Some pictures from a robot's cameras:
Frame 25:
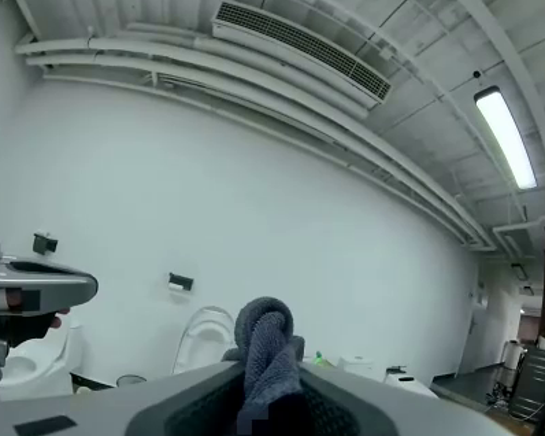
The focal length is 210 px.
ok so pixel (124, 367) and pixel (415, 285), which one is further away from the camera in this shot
pixel (415, 285)
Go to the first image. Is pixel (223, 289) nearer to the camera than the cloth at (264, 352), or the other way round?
the cloth at (264, 352)
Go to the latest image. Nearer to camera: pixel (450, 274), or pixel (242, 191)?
pixel (242, 191)
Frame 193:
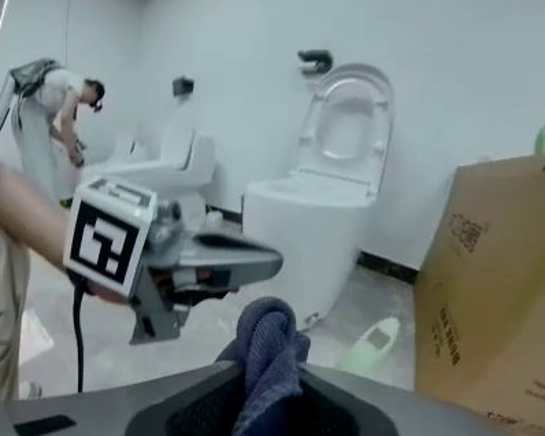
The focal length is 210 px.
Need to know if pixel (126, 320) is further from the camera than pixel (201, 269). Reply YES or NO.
YES
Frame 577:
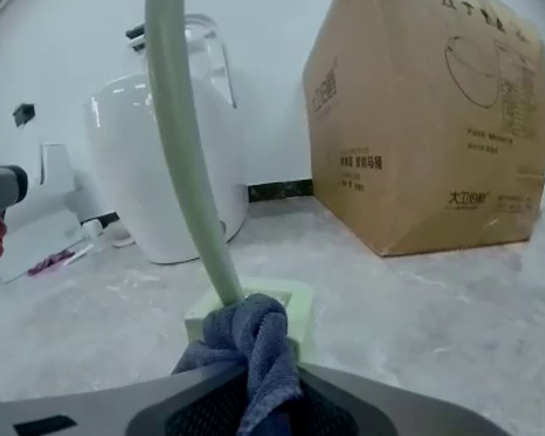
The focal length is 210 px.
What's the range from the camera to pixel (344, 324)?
0.24 m
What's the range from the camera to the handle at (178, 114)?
0.08 m
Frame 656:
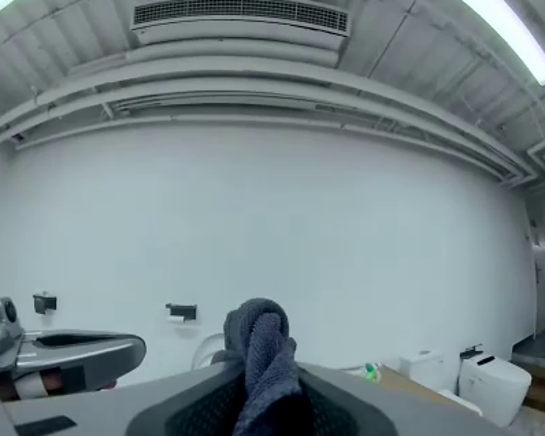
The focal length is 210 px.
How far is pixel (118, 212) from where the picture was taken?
1.27 m
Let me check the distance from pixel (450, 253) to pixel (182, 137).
2.47 m
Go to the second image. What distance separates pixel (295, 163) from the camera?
0.91 m
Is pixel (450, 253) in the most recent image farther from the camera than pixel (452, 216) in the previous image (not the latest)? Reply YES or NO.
YES
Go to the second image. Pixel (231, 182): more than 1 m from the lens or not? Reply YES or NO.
YES
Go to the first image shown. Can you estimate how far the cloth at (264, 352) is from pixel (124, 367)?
1.78 m
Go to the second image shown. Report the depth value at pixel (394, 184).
0.98 m
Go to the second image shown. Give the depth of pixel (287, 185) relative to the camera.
0.74 m
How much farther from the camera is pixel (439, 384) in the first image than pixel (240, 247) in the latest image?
0.64 m
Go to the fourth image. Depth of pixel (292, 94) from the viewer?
1.40 m
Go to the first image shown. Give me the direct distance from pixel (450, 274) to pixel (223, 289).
3.20 m
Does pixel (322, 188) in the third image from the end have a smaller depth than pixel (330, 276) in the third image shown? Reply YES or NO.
NO
